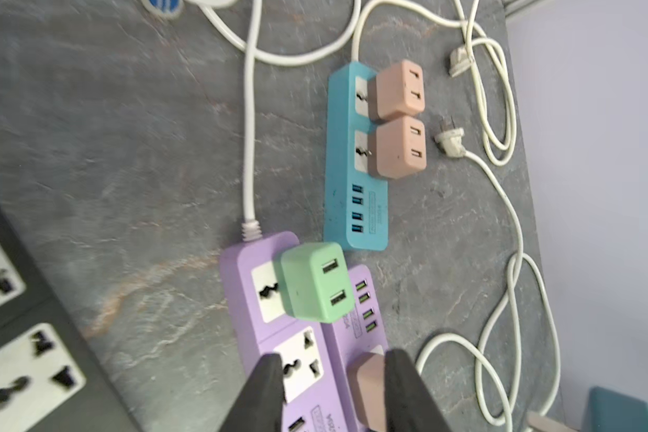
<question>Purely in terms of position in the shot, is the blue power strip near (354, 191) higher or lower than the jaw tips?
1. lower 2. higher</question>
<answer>2.</answer>
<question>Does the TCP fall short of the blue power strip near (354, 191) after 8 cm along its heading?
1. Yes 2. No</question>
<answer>1.</answer>
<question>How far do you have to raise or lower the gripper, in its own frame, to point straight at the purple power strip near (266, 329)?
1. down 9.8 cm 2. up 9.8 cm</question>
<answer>1.</answer>
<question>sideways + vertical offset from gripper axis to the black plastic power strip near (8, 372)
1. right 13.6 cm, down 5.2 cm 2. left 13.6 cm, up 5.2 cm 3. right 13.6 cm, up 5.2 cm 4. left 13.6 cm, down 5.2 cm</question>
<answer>4.</answer>
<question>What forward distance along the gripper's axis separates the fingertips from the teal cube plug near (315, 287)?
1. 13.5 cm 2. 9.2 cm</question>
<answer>2.</answer>
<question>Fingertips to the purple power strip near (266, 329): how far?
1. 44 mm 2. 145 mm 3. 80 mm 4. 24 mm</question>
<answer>2.</answer>
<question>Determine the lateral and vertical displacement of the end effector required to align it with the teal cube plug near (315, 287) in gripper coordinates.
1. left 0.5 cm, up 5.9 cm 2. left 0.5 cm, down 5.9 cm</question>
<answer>2.</answer>
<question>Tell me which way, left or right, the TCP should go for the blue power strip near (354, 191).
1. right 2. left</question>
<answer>1.</answer>
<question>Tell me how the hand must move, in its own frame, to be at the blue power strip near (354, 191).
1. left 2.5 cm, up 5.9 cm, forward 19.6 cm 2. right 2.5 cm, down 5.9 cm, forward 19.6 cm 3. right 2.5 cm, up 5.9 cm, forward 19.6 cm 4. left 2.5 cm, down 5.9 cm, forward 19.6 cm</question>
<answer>2.</answer>
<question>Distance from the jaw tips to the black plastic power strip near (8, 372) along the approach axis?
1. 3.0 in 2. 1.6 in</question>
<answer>2.</answer>
